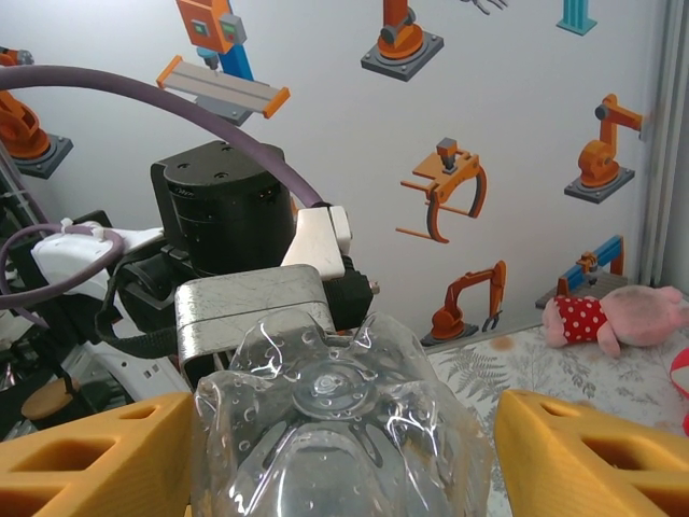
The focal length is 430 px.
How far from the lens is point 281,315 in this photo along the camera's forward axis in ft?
0.364

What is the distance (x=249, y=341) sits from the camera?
10.6cm

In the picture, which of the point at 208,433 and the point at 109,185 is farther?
the point at 109,185

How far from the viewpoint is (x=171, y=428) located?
0.263 ft

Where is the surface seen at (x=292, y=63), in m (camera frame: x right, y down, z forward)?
(-0.078, -0.283, 0.615)

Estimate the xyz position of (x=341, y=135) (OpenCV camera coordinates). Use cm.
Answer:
(-0.6, -19.2, 66.7)

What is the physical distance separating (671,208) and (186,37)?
0.865 meters

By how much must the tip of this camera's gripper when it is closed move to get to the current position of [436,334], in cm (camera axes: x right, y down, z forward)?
(18.3, 12.1, 76.5)

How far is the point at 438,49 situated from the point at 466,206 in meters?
0.259

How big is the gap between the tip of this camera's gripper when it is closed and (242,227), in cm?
11.8

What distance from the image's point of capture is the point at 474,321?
855 mm

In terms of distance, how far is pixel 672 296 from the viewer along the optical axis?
65.5 cm

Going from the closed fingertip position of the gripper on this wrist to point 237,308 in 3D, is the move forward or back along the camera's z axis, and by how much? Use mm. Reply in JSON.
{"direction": "forward", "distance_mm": 21}

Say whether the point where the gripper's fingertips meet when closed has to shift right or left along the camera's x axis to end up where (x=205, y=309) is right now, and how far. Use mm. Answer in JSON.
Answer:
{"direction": "left", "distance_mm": 38}

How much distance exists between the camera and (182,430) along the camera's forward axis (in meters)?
0.085

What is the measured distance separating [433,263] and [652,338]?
14.01 inches

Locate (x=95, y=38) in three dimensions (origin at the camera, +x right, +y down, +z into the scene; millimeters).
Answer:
(-343, -300, 575)

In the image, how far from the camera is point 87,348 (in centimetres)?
44.0

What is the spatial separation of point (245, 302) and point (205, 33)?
0.595 meters

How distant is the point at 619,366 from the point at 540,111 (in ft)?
1.379

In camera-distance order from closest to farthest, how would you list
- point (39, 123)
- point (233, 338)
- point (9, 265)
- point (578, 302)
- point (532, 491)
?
point (532, 491), point (233, 338), point (9, 265), point (39, 123), point (578, 302)

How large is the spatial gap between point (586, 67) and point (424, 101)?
0.257m

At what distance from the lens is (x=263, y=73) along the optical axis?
2.023 feet

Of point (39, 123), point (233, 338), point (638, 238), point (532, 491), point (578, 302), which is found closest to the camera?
point (532, 491)

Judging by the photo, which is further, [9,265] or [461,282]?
[461,282]

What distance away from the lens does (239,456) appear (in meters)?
0.083

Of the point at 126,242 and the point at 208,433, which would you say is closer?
the point at 208,433
